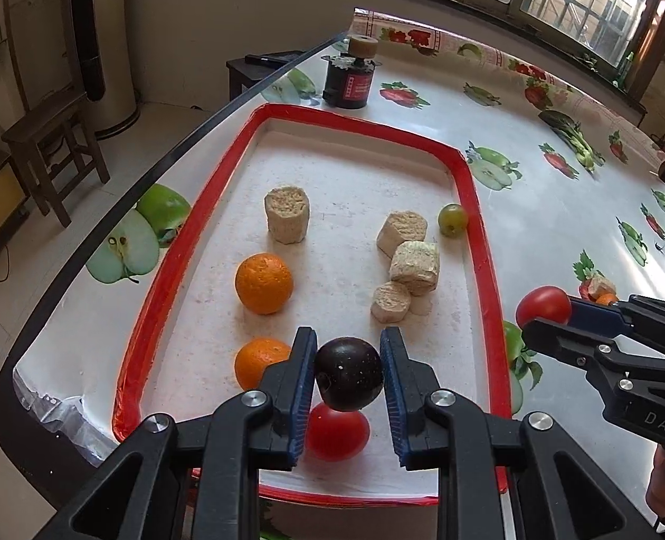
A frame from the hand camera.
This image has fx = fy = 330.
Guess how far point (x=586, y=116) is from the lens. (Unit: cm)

About 51.2cm from the camera.

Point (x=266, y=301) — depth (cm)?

The camera is 18.1cm from point (x=266, y=301).

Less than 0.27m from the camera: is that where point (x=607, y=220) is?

no

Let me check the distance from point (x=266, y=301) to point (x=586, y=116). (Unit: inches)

Straight line: 31.0in.

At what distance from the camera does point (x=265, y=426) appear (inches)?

Its depth is about 3.0in.

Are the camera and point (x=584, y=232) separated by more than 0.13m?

yes

